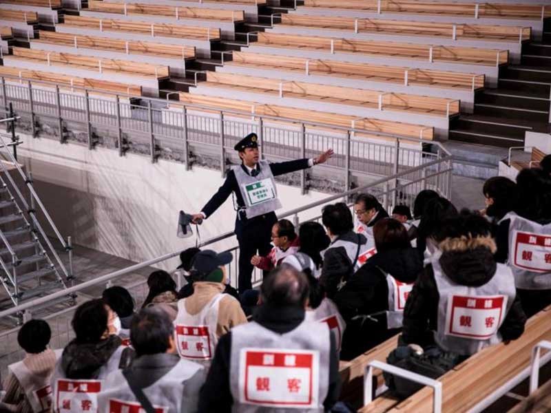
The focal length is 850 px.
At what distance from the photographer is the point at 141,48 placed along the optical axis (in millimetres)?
14297

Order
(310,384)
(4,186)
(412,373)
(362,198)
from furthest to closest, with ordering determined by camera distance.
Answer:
(4,186) > (362,198) > (412,373) > (310,384)

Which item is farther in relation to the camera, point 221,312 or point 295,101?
point 295,101

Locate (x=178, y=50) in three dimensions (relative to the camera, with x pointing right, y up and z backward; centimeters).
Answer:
(-159, 254, -1384)

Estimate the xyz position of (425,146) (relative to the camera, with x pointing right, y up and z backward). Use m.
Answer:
(1.67, 0.67, -9.49)

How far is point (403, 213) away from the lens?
609cm

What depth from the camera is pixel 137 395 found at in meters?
2.92

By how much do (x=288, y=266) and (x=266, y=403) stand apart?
449 mm

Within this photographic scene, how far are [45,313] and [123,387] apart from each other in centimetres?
796

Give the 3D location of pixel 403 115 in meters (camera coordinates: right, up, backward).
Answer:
(1.57, 1.12, -10.42)

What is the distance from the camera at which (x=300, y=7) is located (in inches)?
550

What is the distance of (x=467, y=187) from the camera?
929 centimetres

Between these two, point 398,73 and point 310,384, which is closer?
point 310,384

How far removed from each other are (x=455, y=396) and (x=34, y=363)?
2081mm

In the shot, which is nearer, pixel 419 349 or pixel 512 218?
pixel 419 349

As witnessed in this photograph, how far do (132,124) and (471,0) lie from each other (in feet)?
17.0

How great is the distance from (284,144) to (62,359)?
22.8 feet

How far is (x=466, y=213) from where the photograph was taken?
14.1 ft

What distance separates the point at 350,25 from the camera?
503 inches

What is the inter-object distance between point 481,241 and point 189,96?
30.4ft

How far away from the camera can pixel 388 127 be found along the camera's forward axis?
10.2 metres

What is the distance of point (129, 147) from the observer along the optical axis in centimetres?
1184

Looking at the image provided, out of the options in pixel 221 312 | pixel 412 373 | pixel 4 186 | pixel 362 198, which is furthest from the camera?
pixel 4 186
